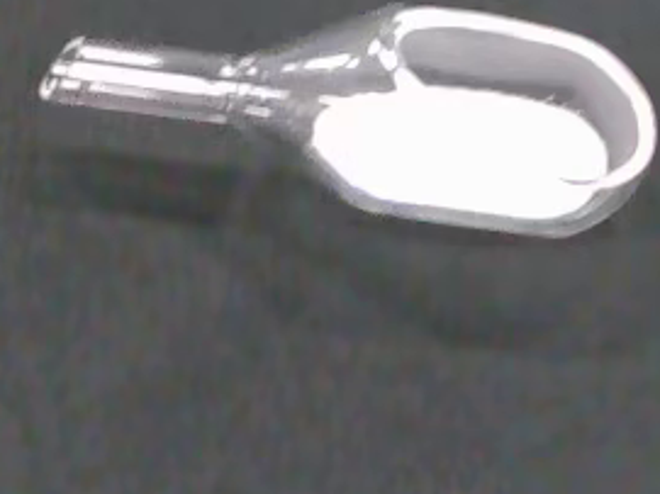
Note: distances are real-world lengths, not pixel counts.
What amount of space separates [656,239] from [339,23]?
0.246 feet

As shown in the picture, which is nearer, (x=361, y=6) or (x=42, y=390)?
(x=42, y=390)

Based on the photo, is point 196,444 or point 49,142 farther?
point 49,142

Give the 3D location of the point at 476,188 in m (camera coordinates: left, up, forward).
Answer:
(-0.025, 0.010, 0.250)

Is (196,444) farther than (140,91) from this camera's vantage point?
No

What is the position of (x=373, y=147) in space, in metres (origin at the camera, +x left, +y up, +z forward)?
(-0.007, 0.017, 0.252)

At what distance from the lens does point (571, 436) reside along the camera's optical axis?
0.757 feet

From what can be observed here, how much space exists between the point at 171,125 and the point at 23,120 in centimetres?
2.7

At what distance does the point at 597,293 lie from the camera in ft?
0.810

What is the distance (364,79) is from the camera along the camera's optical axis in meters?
0.248

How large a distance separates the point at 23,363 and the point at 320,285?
50 mm

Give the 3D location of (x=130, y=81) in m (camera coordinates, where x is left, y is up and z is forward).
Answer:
(0.036, 0.030, 0.268)

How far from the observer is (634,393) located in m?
0.235

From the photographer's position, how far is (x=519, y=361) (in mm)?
239

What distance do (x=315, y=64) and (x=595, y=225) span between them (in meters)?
0.056

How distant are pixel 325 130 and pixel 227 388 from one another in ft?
0.158

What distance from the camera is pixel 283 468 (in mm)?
228

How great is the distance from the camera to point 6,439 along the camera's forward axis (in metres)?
0.232

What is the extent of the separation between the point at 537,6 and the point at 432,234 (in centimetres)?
5.9

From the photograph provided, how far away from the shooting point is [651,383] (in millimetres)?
237

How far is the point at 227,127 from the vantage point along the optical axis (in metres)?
0.269
